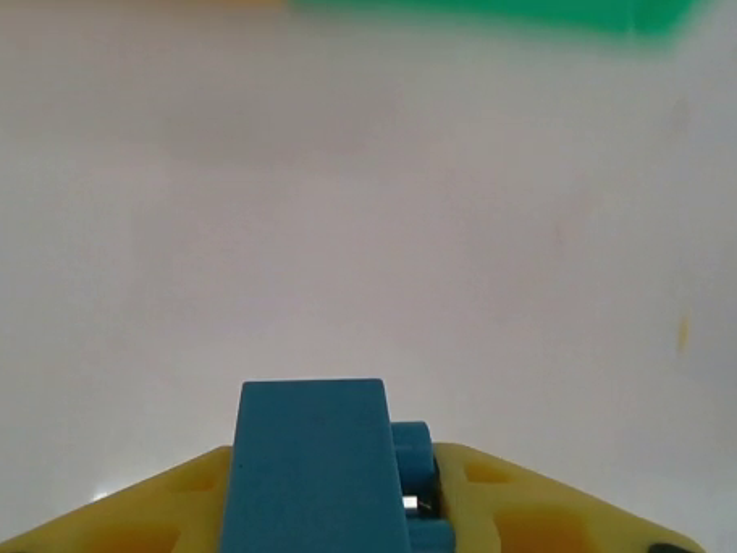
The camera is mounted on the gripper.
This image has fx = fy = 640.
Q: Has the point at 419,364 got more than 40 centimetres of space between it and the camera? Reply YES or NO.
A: NO
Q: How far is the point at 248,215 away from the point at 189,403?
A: 6.7 centimetres
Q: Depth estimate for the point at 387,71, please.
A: 20.9 centimetres
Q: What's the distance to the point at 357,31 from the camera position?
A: 20.3 centimetres
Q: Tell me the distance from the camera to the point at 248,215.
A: 20.7 centimetres
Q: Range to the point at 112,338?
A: 20.5 centimetres
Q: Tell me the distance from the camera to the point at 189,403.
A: 21.6 centimetres
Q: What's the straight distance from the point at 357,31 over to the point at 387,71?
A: 1.6 centimetres
